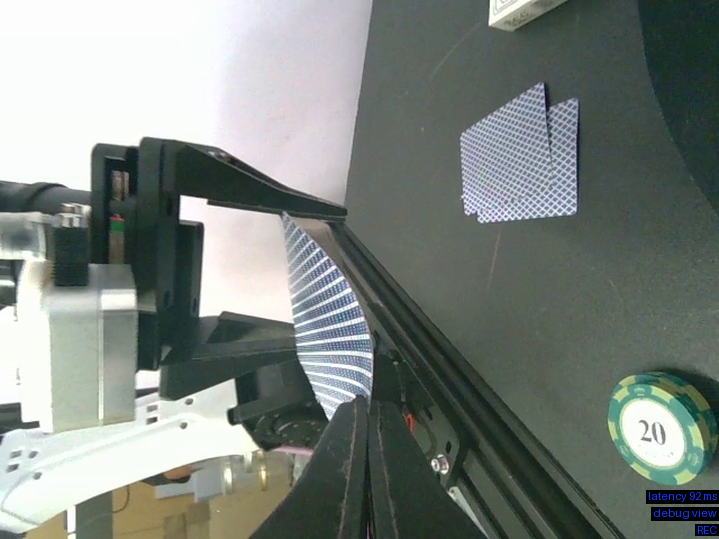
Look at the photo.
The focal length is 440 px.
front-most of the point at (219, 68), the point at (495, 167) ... point at (495, 167)
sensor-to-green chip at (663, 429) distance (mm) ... 175
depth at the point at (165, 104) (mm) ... 519
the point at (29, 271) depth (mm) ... 116
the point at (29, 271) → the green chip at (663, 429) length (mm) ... 228
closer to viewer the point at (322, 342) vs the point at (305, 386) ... point at (322, 342)
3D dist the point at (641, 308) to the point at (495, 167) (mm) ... 132
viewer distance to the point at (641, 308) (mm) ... 199
